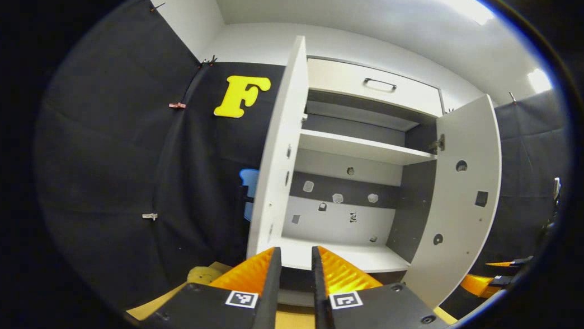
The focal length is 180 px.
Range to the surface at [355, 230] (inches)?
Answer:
That's 28.9 inches.
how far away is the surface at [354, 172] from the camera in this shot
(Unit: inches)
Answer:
29.8 inches or so.
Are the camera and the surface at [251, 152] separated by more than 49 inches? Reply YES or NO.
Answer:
NO
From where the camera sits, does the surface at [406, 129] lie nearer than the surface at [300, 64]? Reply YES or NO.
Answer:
NO
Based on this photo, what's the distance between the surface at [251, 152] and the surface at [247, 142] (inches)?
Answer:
Around 2.4 inches.
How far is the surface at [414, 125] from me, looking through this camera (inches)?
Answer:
24.6 inches, roughly.
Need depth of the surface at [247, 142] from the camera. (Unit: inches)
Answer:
Close to 35.2 inches.
